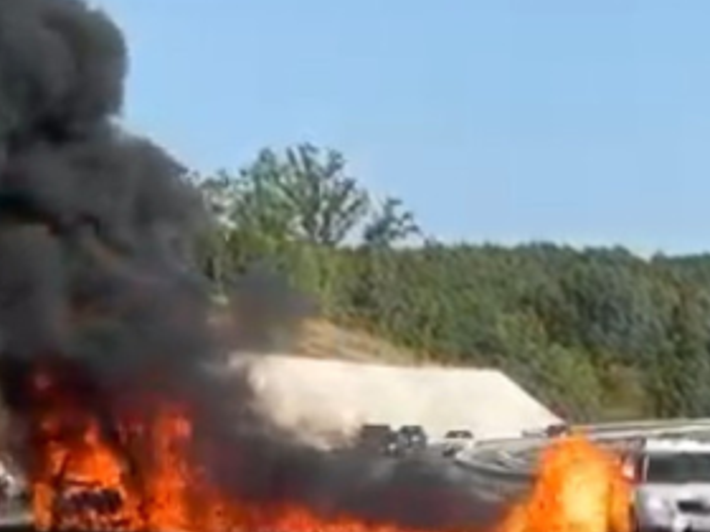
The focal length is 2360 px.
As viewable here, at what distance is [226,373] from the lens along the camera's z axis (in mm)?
33469

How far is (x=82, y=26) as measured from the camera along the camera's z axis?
3210 centimetres

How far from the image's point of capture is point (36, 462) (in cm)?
3366

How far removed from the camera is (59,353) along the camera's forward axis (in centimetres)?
3209

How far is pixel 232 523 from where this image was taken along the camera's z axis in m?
34.2

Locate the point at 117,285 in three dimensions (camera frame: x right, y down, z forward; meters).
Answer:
(-3.27, 0.27, 32.75)

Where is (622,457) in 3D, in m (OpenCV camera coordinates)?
(3.59, 2.57, 31.46)

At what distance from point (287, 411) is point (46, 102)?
6.15 meters

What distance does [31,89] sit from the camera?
104 ft

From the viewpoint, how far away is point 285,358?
119 ft

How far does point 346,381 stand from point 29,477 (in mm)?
27844

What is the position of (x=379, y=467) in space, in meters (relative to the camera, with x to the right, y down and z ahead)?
(0.36, 2.99, 34.87)

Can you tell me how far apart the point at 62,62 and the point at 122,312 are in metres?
3.55

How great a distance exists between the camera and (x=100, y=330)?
3260 cm

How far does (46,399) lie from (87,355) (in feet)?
3.06

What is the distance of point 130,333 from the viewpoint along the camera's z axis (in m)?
32.5
